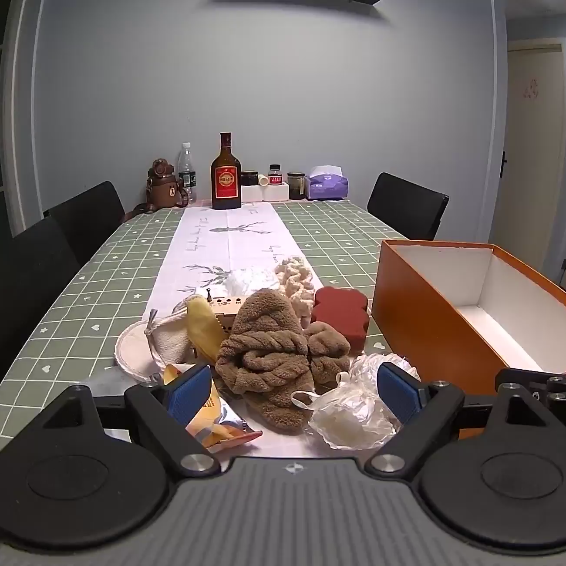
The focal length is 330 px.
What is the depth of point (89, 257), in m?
0.669
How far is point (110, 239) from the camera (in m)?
0.767
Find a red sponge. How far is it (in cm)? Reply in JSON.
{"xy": [341, 309], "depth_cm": 43.0}
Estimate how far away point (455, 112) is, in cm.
118.9
